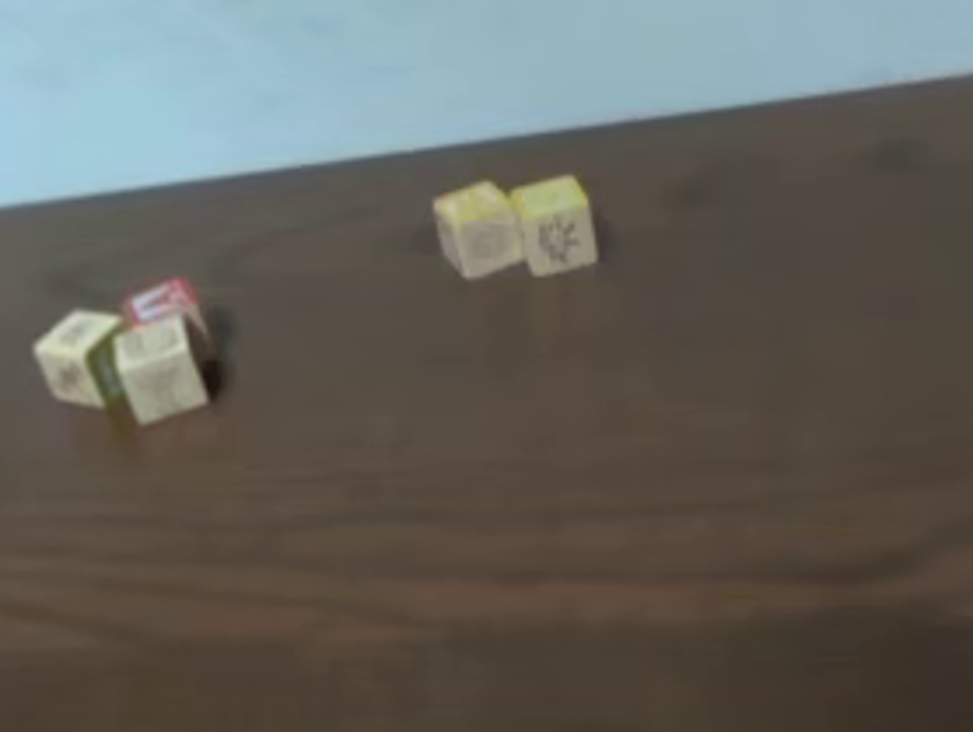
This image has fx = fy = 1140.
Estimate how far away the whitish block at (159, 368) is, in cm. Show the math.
Actual size ≈ 3.9 cm
Opposite edges: (146, 323), (172, 414)
Apparent size = √((172 - 146)² + (414 - 323)²) = 95 px
Depth = focal length × actual size / apparent size = 1140 × 3.9 / 95 = 46.8 cm
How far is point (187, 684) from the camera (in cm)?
34.6
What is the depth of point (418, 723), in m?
0.316
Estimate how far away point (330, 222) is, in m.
0.586
